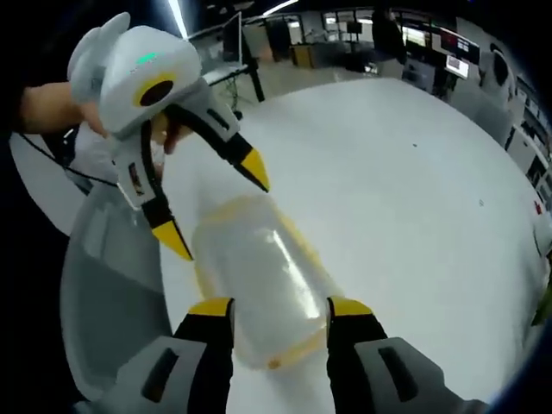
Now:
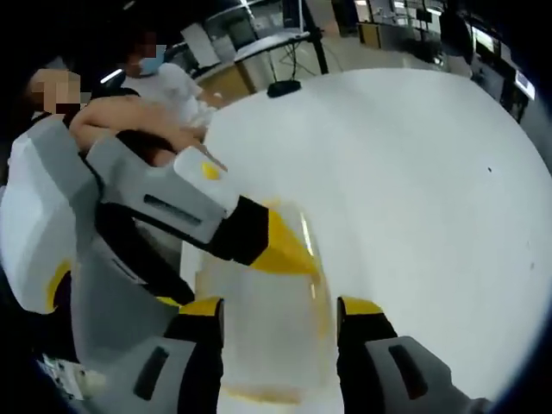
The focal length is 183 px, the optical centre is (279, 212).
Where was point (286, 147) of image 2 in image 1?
hidden
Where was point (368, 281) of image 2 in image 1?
[330, 247]
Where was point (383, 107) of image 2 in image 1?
[315, 120]
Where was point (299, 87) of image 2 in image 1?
[241, 116]
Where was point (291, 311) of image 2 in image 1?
[275, 289]
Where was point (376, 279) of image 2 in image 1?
[336, 244]
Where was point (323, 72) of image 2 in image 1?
[260, 99]
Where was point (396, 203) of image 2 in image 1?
[336, 188]
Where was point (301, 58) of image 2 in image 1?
[239, 89]
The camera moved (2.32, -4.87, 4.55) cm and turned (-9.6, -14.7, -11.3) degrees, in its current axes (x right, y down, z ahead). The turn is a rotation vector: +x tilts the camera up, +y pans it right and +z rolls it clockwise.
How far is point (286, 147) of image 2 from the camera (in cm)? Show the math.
Match in image 1: hidden, so can't triangulate
Estimated depth: about 31.6 cm
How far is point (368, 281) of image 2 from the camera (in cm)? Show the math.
Match in image 1: (330, 247)
Lens distortion: too large to triangulate
Estimated depth: about 17.5 cm
